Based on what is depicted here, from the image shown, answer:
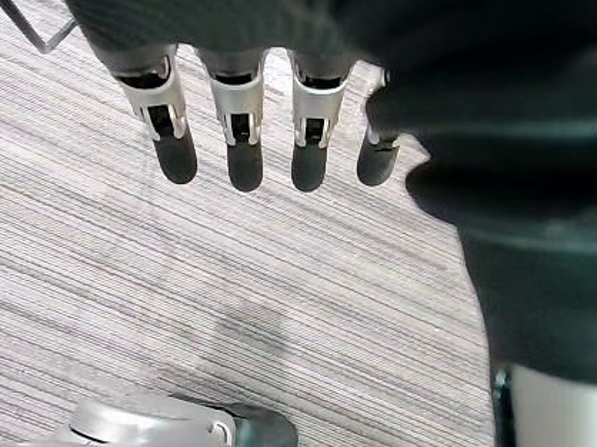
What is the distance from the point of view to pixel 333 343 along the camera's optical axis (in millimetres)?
589

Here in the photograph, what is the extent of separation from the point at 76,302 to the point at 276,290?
0.257 metres

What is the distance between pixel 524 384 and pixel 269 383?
538mm

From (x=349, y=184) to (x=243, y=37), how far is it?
1.947 ft

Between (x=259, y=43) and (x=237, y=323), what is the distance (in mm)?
514

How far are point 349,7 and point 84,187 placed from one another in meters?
0.597

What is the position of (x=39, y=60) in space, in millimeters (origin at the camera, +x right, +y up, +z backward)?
(-366, 228, -622)

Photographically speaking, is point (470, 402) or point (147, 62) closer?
point (147, 62)

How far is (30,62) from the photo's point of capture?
0.618 m

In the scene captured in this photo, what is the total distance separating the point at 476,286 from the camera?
0.199 feet

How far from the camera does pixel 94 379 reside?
0.512 m

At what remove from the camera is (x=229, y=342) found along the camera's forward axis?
0.560 metres

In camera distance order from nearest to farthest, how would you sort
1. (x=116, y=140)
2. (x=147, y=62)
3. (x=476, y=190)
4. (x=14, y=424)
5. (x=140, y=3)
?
1. (x=476, y=190)
2. (x=140, y=3)
3. (x=147, y=62)
4. (x=14, y=424)
5. (x=116, y=140)

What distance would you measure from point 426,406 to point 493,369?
593 mm

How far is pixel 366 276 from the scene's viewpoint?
0.631 metres

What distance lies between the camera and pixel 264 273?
1.965 feet

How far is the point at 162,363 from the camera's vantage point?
534 millimetres

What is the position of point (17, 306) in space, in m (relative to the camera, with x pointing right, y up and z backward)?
(-0.345, -0.102, -0.519)

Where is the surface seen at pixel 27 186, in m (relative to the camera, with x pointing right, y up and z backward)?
(-0.355, 0.048, -0.566)

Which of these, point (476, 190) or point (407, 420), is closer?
point (476, 190)

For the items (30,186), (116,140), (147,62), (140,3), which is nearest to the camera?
(140,3)

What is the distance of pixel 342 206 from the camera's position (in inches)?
25.95
